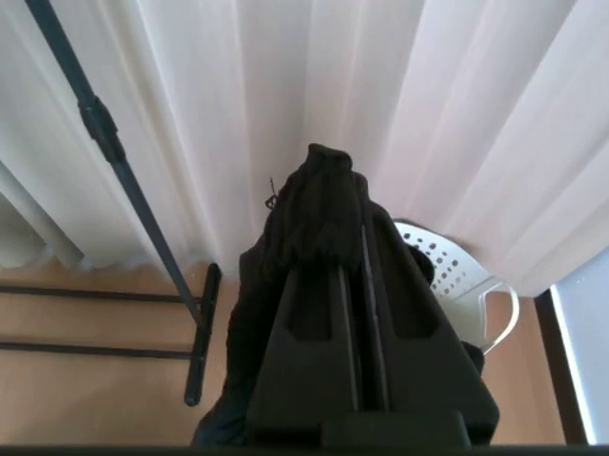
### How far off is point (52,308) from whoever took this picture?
I'd say 48.1 inches.

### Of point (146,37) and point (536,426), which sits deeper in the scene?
Point (536,426) sits farther back.

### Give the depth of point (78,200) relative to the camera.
Its depth is about 39.8 inches.

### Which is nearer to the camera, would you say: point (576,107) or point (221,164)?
Point (576,107) sits closer.

